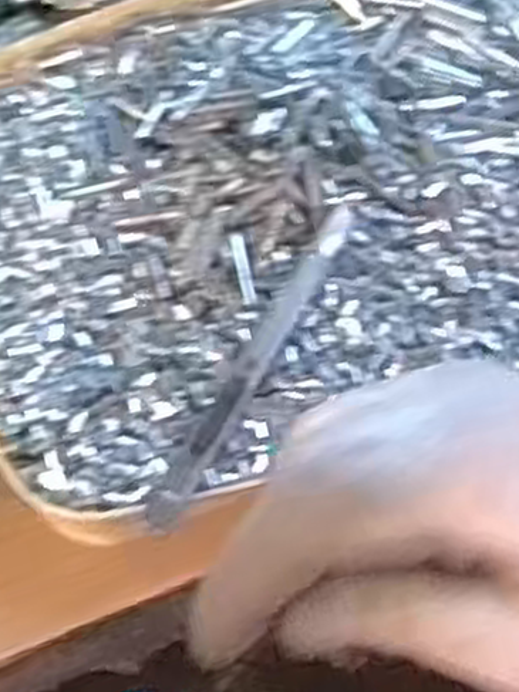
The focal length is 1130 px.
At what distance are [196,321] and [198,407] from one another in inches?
1.30

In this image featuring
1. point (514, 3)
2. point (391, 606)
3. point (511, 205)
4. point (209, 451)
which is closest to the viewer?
point (391, 606)

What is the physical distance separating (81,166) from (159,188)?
39 millimetres

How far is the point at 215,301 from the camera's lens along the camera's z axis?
1.341 feet

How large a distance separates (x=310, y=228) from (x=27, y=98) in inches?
5.70

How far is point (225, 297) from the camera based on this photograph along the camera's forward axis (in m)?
0.409

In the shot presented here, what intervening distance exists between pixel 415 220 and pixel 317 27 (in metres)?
0.119

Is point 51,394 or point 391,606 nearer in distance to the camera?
point 391,606

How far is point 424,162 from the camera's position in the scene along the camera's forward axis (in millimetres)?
437

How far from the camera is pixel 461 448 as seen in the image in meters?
0.239

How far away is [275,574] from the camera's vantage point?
246mm

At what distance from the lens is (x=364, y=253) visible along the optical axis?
0.427 m

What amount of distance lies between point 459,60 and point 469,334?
0.132 metres

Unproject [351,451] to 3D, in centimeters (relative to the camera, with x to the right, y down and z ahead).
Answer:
(2.1, 2.3, 24.8)

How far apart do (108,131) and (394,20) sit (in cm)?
13.8

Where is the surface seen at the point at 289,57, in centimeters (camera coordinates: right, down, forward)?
(1.3, -12.3, 47.9)

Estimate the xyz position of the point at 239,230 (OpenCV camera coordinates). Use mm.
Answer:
(-7, -43, 415)

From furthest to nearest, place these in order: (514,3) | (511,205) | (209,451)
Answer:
1. (514,3)
2. (511,205)
3. (209,451)

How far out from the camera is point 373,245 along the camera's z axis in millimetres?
427

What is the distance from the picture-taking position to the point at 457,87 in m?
0.464

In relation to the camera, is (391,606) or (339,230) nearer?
(391,606)

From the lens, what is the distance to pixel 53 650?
43.5 cm
